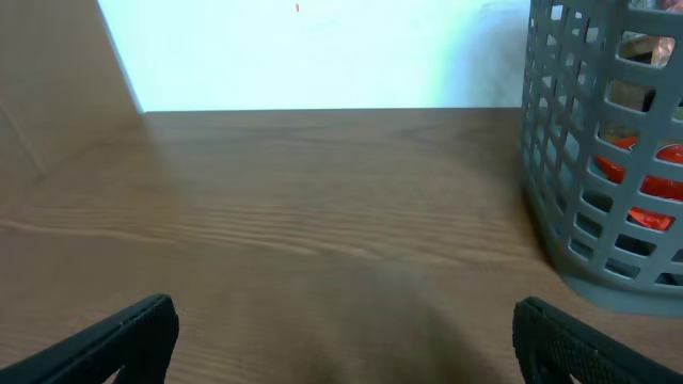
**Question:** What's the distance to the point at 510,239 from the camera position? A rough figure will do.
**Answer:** 32 centimetres.

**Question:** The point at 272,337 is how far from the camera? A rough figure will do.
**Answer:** The point at 272,337 sits about 26 centimetres away.

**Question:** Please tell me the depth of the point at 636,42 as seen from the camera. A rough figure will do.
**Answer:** Depth: 17 centimetres.

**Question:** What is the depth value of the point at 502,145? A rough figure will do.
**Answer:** About 47 centimetres from the camera.

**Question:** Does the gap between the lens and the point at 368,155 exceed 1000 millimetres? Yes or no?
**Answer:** no

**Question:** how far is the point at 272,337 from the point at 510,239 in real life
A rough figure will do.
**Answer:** Roughly 23 centimetres in a straight line.

